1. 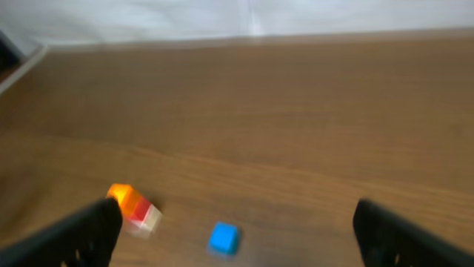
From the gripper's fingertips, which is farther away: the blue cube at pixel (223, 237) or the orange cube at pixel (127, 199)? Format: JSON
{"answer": "orange cube"}
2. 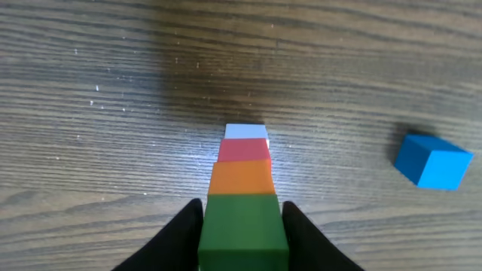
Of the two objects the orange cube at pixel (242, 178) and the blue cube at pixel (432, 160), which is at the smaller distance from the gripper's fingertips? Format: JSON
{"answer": "orange cube"}
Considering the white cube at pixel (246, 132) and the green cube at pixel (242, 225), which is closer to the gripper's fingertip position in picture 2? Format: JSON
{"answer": "green cube"}
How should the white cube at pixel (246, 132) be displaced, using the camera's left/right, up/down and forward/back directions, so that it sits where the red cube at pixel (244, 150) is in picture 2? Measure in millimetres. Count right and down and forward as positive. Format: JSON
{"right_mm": -2, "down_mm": 10, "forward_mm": -26}
